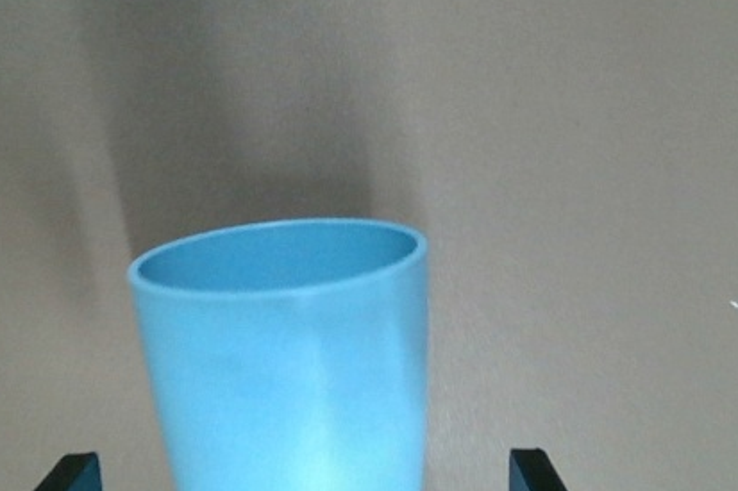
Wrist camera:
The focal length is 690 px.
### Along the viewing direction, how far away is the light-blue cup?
14.5 cm

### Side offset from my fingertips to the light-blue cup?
0.4 cm left

